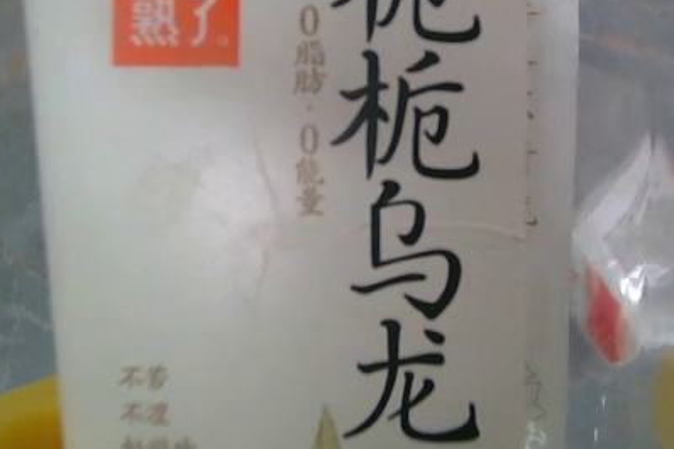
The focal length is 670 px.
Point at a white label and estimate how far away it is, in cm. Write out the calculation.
Pixel: (281, 110)
Edges: (43, 194), (525, 194)
Size in the image = 525 - 43 = 482 px
Actual size ≈ 3.8 cm
Depth = focal length * actual size / size in the image = 670 * 3.8 / 482 = 5.3 cm
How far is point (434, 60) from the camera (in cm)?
5.4
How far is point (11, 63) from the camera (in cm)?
24.9
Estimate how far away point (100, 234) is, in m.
0.052
